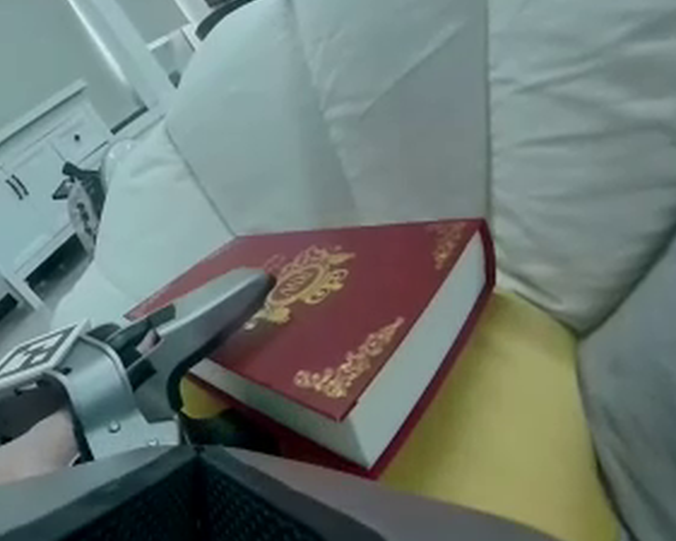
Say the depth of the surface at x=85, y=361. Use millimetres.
133 mm
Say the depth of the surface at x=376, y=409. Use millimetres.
166 mm
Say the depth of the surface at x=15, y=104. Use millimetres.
1600 mm
